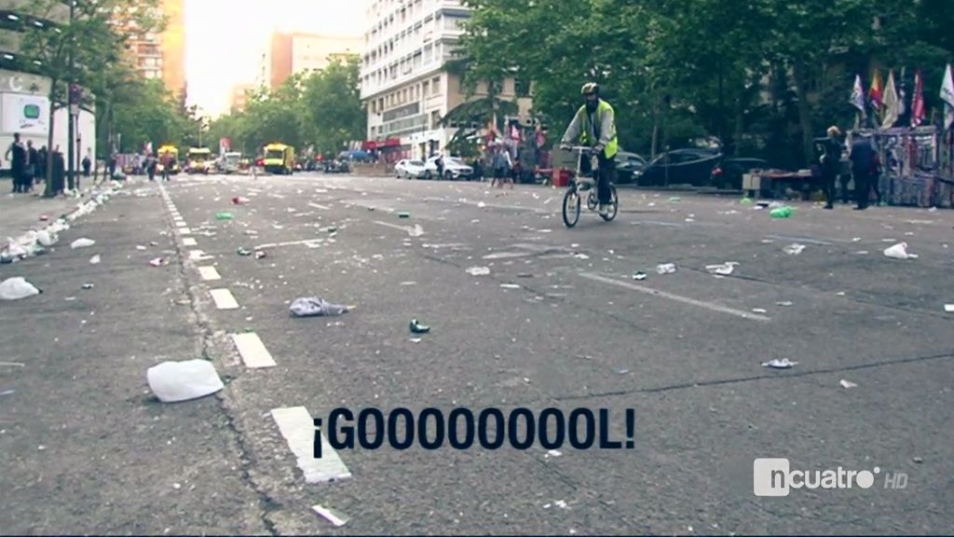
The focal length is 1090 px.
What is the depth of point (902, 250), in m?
11.52
